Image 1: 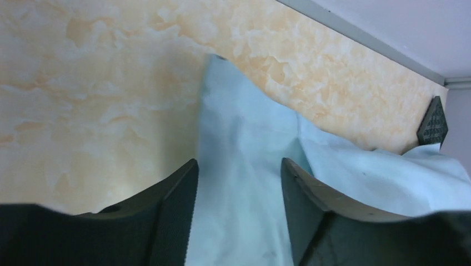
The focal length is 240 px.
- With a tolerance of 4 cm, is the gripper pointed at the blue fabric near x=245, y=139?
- No.
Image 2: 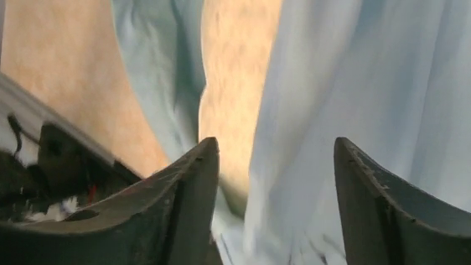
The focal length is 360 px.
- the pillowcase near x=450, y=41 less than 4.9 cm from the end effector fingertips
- No.
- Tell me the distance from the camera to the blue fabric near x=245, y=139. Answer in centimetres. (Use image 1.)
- Somewhere near 26.4 cm.
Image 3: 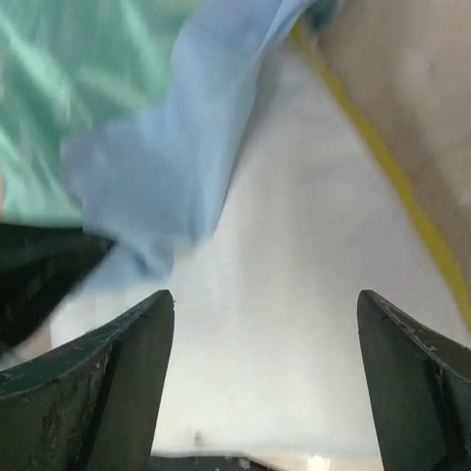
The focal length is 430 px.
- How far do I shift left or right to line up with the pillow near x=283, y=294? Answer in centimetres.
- 0.8 cm to the right to line up with the pillow near x=283, y=294.
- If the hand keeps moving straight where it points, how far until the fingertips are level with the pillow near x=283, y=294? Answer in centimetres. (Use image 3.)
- Roughly 6.0 cm ahead of the tips.
